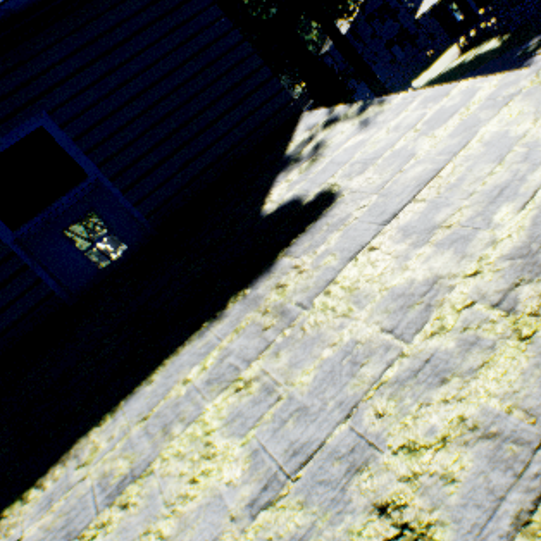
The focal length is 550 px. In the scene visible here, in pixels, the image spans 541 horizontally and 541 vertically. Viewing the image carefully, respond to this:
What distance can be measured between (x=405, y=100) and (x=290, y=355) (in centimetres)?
262

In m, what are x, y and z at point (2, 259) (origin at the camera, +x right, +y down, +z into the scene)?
(-2.37, -0.15, 5.55)

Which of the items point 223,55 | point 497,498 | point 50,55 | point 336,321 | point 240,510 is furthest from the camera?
point 223,55

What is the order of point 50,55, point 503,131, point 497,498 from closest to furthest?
point 497,498, point 503,131, point 50,55

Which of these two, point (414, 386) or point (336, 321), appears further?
point (336, 321)

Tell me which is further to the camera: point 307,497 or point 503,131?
point 503,131

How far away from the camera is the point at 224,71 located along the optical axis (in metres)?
5.96

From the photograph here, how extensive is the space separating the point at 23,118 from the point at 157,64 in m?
1.35

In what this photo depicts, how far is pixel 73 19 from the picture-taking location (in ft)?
18.4

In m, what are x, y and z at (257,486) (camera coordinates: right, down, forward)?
(-0.02, 0.70, 1.95)

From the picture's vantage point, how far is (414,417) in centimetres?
168

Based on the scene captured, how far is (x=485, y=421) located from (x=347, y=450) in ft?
1.53

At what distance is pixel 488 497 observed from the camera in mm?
1337

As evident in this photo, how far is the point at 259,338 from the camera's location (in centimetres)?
272

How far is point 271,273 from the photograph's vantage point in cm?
323

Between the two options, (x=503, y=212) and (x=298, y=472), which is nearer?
(x=298, y=472)

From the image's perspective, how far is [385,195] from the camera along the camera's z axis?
304cm

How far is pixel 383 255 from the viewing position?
2.54 m

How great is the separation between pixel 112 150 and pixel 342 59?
2462 inches

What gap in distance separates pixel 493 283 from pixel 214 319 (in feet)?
5.75

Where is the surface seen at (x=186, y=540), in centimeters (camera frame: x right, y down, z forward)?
(-25, 86, 199)

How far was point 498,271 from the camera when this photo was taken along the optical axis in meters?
1.91

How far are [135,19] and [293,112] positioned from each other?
1.88 metres
